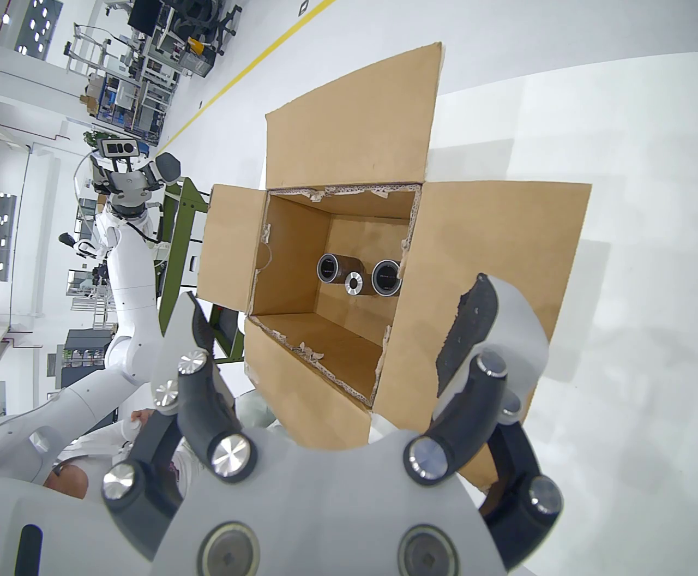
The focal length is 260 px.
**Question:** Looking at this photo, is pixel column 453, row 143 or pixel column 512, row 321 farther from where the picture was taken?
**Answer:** Pixel column 453, row 143.

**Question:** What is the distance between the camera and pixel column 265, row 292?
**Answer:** About 48 centimeters.

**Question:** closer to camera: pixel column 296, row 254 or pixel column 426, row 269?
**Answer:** Pixel column 426, row 269.

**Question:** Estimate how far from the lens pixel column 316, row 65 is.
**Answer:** About 175 centimeters.

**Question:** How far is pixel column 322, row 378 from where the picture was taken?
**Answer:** About 32 centimeters.

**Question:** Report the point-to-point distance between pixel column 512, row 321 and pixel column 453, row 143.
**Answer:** About 39 centimeters.

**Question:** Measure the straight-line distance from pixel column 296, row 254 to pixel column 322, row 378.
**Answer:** About 26 centimeters.

